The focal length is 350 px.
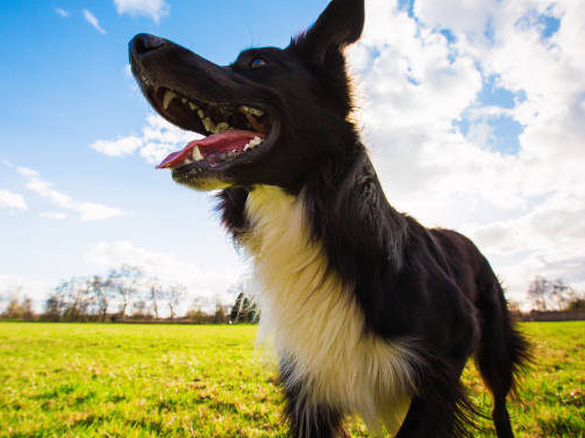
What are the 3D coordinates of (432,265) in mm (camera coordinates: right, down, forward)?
(942, 313, 2316)

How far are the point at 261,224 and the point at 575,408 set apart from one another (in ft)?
13.7

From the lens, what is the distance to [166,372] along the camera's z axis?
6608mm

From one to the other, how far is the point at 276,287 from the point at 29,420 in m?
3.36

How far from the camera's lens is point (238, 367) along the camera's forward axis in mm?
7017

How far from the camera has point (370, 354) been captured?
1959mm

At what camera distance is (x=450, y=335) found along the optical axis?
2.14 meters

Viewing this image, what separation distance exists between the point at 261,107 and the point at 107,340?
15575 millimetres

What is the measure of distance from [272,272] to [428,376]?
1108 millimetres

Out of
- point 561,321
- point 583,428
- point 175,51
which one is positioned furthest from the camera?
point 561,321

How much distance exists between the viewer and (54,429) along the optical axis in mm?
3361

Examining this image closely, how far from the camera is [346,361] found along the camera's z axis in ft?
6.66

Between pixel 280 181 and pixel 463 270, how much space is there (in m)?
1.99

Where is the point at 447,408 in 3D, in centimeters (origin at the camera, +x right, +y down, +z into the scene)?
(86, 105, 190)

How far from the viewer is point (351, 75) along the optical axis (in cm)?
257

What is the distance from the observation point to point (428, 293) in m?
2.08

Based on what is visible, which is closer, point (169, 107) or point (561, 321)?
point (169, 107)

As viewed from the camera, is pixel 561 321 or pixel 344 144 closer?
pixel 344 144

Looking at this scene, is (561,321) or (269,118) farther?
(561,321)

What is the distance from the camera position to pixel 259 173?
82.2 inches

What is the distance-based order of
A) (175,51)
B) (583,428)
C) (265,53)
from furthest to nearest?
(583,428) → (265,53) → (175,51)

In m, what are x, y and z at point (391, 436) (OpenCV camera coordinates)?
(0.65, 1.42, 2.26)

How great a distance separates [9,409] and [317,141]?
4884mm
